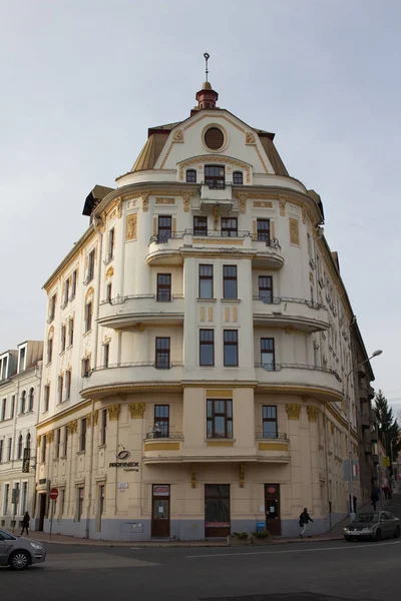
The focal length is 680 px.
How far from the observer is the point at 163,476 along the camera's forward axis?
1449 inches

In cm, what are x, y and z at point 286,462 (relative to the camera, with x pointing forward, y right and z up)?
(3688, 465, -879)

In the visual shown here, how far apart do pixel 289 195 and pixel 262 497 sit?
713 inches

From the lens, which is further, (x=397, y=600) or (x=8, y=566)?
(x=8, y=566)

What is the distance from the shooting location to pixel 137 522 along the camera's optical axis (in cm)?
3619

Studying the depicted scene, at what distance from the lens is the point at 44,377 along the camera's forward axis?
5712 centimetres

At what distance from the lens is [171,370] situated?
37.7 m

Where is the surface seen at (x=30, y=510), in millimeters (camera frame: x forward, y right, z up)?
(54375, -13607, -16818)

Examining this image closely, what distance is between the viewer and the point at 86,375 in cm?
4312

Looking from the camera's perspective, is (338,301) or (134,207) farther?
(338,301)

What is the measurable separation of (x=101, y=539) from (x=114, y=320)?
12.2m

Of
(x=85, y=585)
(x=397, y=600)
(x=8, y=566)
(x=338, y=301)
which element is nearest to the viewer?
(x=397, y=600)

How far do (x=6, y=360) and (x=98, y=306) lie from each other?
30488 mm

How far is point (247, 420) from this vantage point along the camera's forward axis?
120ft

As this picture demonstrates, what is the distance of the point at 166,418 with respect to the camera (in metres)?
37.9

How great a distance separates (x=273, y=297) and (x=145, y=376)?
8.85m

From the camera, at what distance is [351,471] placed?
4059 centimetres

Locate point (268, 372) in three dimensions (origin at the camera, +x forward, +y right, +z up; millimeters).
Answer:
(38250, 3812, -4038)

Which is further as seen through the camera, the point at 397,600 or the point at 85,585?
the point at 85,585

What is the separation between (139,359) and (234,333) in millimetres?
5666

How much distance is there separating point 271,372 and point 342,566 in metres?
18.0

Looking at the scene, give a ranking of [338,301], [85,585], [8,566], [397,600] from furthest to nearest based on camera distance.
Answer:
1. [338,301]
2. [8,566]
3. [85,585]
4. [397,600]

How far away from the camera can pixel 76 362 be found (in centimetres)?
4781
